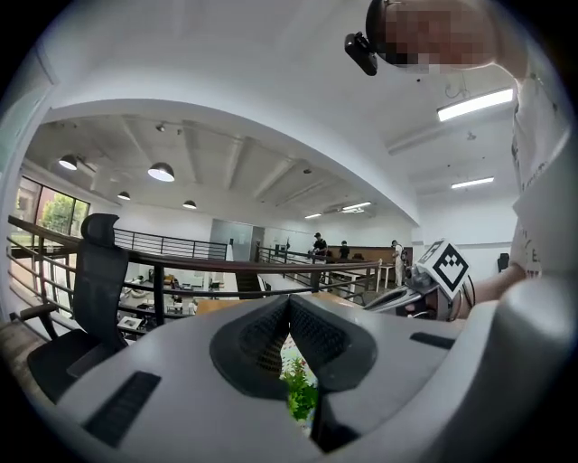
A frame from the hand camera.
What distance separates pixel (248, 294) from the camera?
It's 3.1 ft away.
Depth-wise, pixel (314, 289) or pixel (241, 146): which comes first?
Pixel (314, 289), I think.
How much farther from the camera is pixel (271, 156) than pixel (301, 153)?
by 7.8 ft
